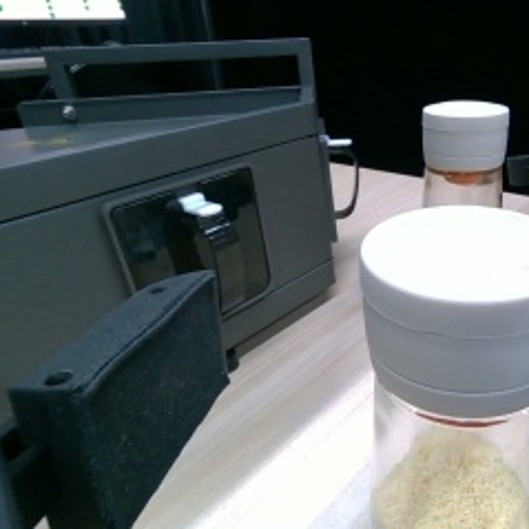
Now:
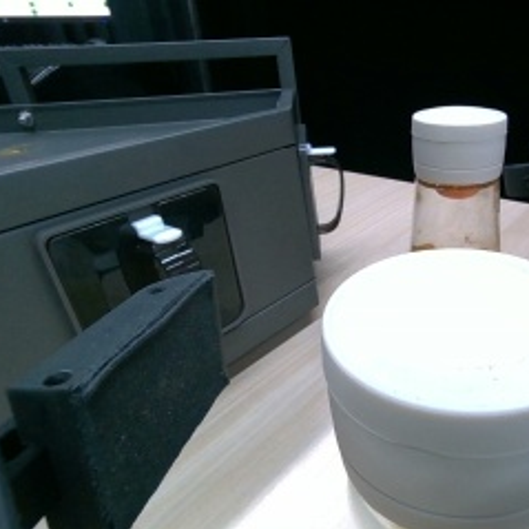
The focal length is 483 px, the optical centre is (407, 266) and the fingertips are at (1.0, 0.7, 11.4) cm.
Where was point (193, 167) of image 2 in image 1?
[229, 151]
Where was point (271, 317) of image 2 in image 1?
[293, 292]
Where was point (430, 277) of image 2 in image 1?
[440, 224]
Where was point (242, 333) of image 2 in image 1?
[267, 304]
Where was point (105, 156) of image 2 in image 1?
[153, 139]
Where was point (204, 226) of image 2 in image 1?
[239, 206]
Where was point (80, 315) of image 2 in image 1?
[135, 278]
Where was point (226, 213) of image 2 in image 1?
[257, 194]
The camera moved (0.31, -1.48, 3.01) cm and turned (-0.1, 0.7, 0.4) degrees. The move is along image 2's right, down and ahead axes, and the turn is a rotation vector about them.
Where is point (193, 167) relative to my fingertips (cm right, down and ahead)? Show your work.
Match in image 1: (229, 151)
Lens distortion: small
Corrected for the turn = (229, 151) rotated by (0.1, -0.7, -0.4) degrees = (221, 151)
Disparity in x = 221 - 193 = 28 px
Pixels from centre = 221 - 407 = -186 px
Depth = (focal length · move right - pixels from centre · move ahead) / disparity = (483 · 0.31 - (-186) · 3.01) / 28 = (149.73 - (-559.86)) / 28 = 709.59 / 28 = 25.3 cm
Right of the camera ≈ -11.4 cm
Down from the camera ≈ -5.3 cm
Offset = (right, down, depth) - fingertips = (-11.4, -5.3, 25.3) - (1.0, 0.7, 11.4) = (-12.4, -6.0, 13.9) cm
If I closed now, would that point be between the fingertips? no
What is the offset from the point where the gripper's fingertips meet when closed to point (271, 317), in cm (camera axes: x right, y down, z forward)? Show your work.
Match in image 1: (293, 292)
Lens distortion: small
Corrected for the turn = (293, 292) rotated by (0.1, -0.7, -0.4) degrees = (287, 292)
Disparity in y = 292 - 317 = -25 px
Pixels from centre = 292 - 266 = 26 px
Depth = (focal length · move down - pixels from centre · move ahead) / disparity = (483 · (-1.48) - 26 · 3.01) / (-25) = (-714.84 - 78.26) / (-25) = -793.1 / (-25) = 31.7 cm
Right of the camera = (x - centre x) · depth / focal length = (271 - 407) · 31.7 / 483 = -8.9 cm
Down from the camera = (y - centre y) · depth / focal length = (317 - 266) · 31.7 / 483 = 3.3 cm
Offset = (right, down, depth) - fingertips = (-8.9, 3.3, 31.7) - (1.0, 0.7, 11.4) = (-9.9, 2.6, 20.3) cm
If I closed now, would that point be between the fingertips? no
